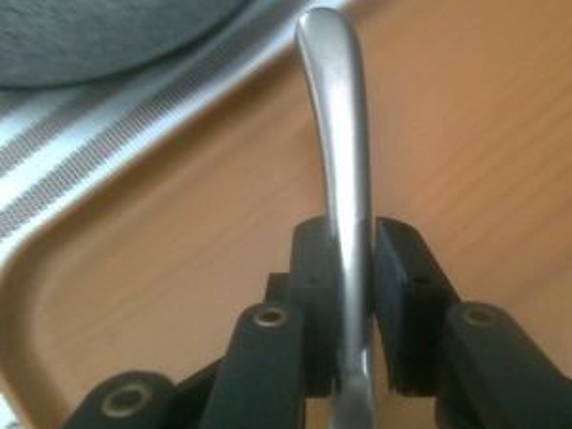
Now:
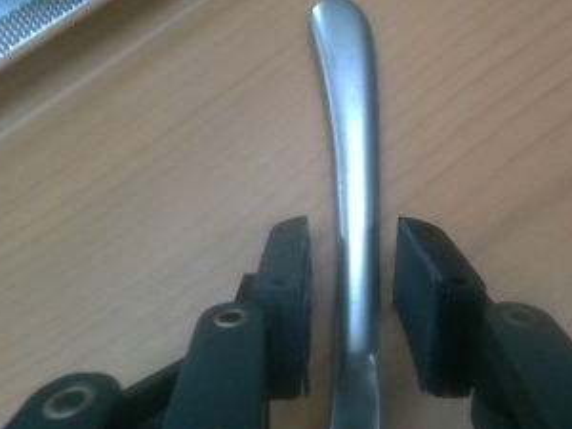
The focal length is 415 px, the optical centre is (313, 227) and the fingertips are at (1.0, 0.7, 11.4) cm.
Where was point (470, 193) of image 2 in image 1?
[495, 261]
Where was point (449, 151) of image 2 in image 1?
[476, 227]
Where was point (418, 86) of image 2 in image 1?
[449, 173]
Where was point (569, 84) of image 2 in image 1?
out of view
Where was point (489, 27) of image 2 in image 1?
[505, 120]
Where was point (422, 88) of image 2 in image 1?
[452, 174]
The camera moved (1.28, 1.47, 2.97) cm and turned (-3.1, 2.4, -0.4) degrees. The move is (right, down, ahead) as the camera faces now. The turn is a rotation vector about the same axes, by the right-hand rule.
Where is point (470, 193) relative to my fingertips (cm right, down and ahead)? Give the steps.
Same point in image 1: (495, 261)
Lens distortion: small
Without the rotation = (495, 261) rotated by (3.1, -2.4, 0.4) degrees = (474, 239)
Disparity in y = 239 − 193 = 46 px
Pixels from centre = 239 − 227 = 12 px
Depth = (focal length × move down − pixels from centre × move ahead) ÷ disparity = (415 × 1.47 − 12 × 2.97) ÷ 46 = (610.05 − 35.64) ÷ 46 = 574.41 ÷ 46 = 12.5 cm
Right of the camera = (x − centre x) × depth ÷ focal length = (470 − 313) × 12.5 ÷ 415 = 4.7 cm
Down from the camera = (y − centre y) × depth ÷ focal length = (193 − 227) × 12.5 ÷ 415 = -1.0 cm
From the fingertips = (right, down, depth) − fingertips = (4.7, -1.0, 12.5) − (1.0, 0.7, 11.4) = (3.7, -1.7, 1.1) cm
Between the fingers? no
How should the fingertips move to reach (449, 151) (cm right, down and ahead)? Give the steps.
Same point in image 1: (476, 227)
Lens distortion: small
Without the rotation = (476, 227) rotated by (3.1, -2.4, 0.4) degrees = (457, 206)
Disparity in y = 206 − 151 = 55 px
Pixels from centre = 206 − 227 = -21 px
Depth = (focal length × move down − pixels from centre × move ahead) ÷ disparity = (415 × 1.47 − (-21) × 2.97) ÷ 55 = (610.05 − (-62.37)) ÷ 55 = 672.42 ÷ 55 = 12.2 cm
Right of the camera = (x − centre x) × depth ÷ focal length = (449 − 313) × 12.2 ÷ 415 = 4.0 cm
Down from the camera = (y − centre y) × depth ÷ focal length = (151 − 227) × 12.2 ÷ 415 = -2.2 cm
From the fingertips = (right, down, depth) − fingertips = (4.0, -2.2, 12.2) − (1.0, 0.7, 11.4) = (3.0, -2.9, 0.8) cm
Between the fingers? no
